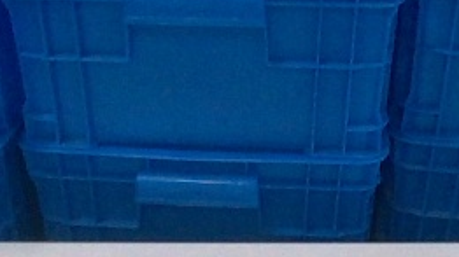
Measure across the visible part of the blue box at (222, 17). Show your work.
Actual size: about 29.2 cm
Endpoints: (12, 14), (393, 21)
Size in the image = sqrt((393 - 12)^2 + (21 - 14)^2) = 381 px
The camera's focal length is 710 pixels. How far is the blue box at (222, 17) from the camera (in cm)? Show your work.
Distance from the camera = focal length * actual size / size in the image = 710 * 29.2 / 381 = 54.4 cm
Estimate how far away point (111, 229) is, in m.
0.64
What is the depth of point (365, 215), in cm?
62.4
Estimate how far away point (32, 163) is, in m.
0.61
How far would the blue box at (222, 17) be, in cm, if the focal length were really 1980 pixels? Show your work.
Distance from the camera = focal length * actual size / size in the image = 1980 * 29.2 / 381 = 151.7 cm
